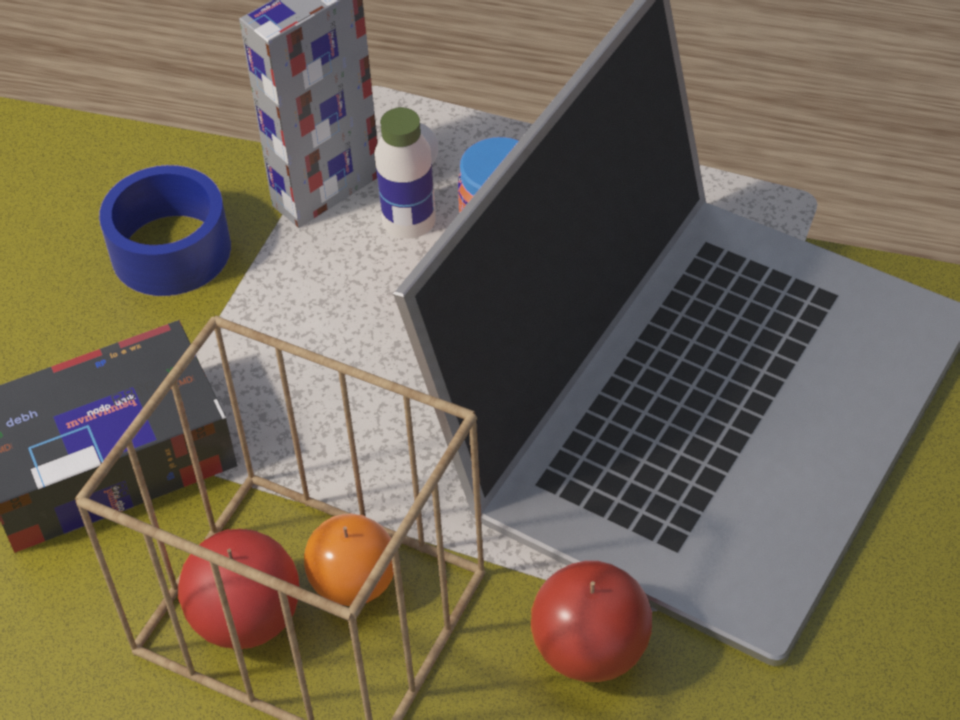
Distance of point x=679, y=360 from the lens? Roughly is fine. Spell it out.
One hundred thirty centimetres.
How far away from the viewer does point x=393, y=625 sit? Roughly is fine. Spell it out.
One hundred eighteen centimetres.
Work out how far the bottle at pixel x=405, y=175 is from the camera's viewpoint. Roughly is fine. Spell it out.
One hundred thirty-four centimetres.
